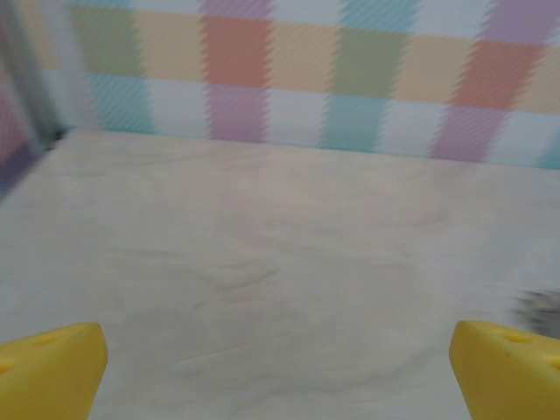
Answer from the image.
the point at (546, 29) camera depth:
420 millimeters.
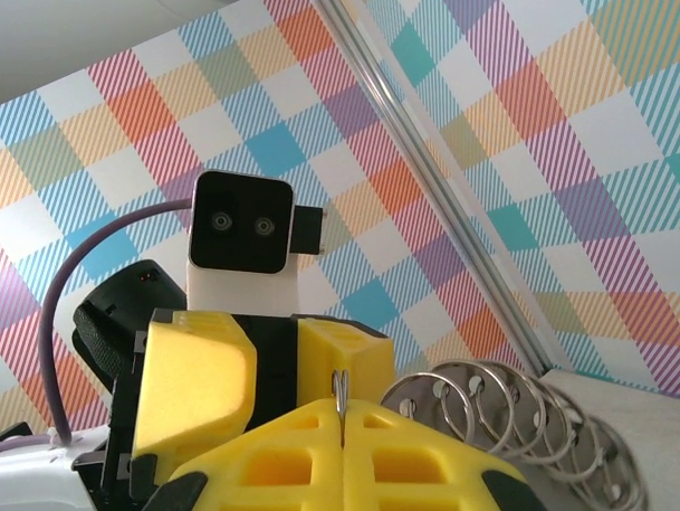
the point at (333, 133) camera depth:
859 millimeters.
